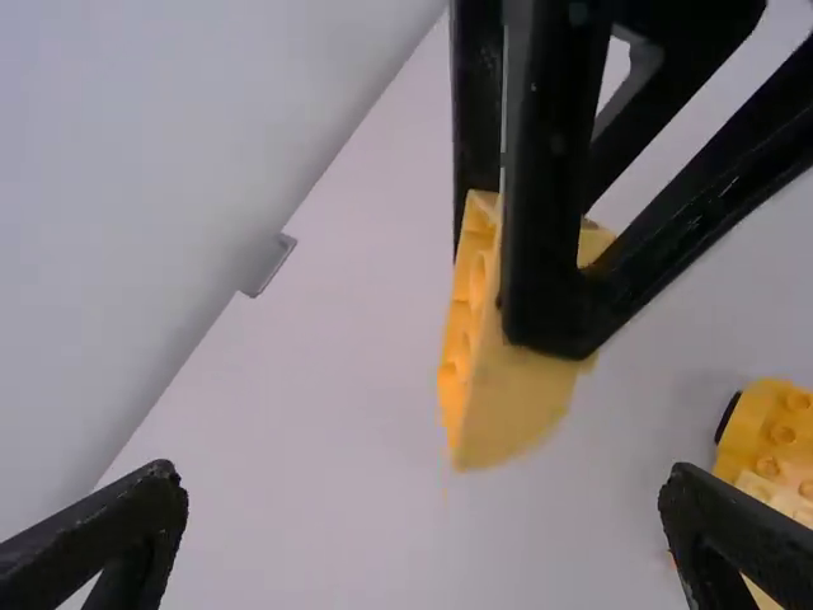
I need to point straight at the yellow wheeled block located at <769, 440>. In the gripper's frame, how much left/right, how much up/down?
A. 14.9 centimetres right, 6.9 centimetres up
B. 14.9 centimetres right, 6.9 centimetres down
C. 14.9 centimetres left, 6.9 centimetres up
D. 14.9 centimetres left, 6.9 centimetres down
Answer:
B
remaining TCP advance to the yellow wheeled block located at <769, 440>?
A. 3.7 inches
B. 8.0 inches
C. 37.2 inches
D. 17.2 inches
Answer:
A
